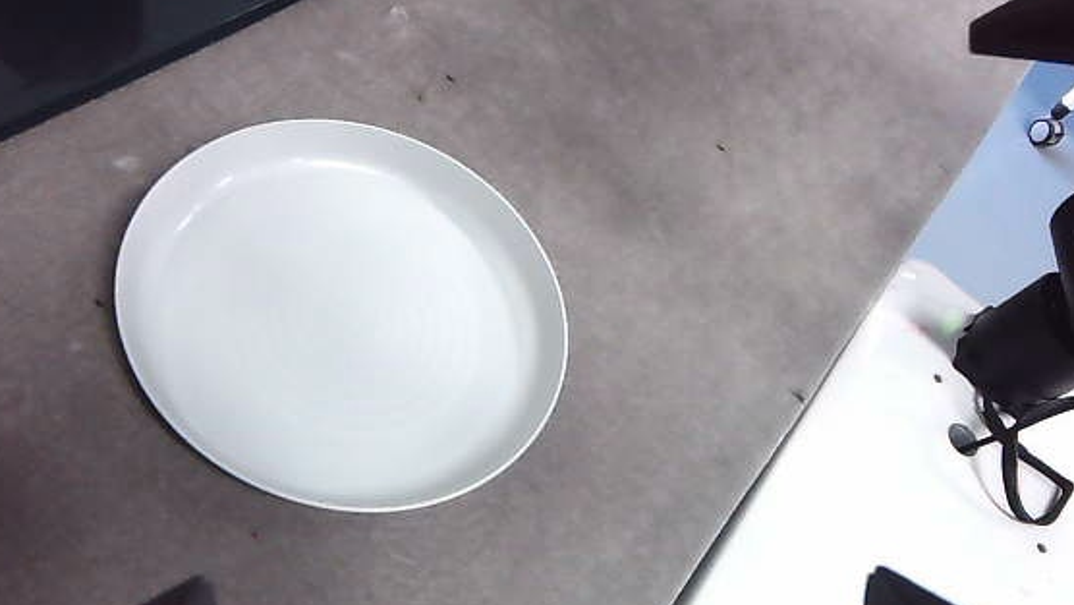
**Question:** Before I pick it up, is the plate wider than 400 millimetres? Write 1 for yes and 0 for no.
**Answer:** 0

